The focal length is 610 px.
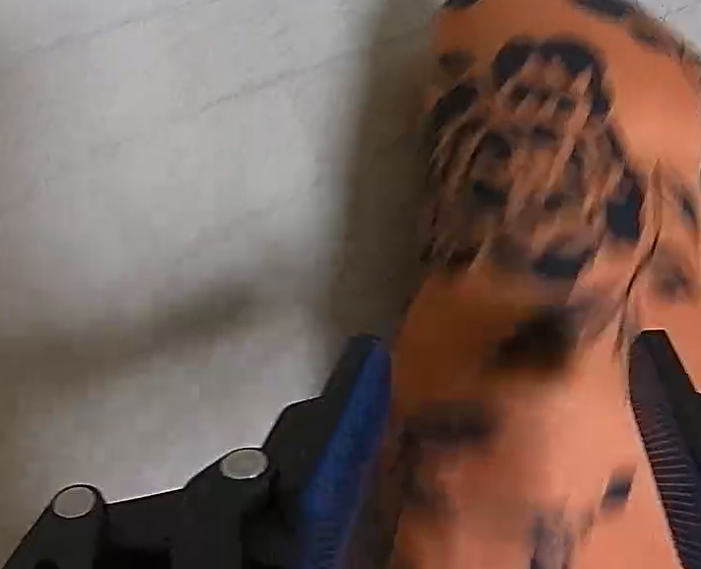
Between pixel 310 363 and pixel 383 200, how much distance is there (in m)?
0.05

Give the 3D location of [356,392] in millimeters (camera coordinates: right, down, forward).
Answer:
(1, 18, 99)

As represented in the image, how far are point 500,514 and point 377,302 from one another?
66 mm

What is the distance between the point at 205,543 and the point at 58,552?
21 millimetres

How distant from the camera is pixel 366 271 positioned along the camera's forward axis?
0.509 feet

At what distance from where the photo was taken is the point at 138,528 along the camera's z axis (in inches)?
3.10

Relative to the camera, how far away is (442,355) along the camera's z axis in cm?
12.2

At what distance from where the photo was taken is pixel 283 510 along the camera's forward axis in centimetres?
7.8

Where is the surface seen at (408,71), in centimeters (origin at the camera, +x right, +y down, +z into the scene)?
(1.6, -6.4, 17.3)

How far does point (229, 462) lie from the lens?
8.4cm

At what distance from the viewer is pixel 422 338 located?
0.13 meters

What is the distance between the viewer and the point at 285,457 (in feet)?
0.28

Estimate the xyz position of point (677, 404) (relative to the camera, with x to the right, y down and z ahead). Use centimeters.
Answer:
(4.9, 2.1, 8.3)

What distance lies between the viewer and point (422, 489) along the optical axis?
0.11 m

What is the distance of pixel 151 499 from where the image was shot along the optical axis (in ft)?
0.28

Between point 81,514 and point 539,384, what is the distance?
3.28 inches
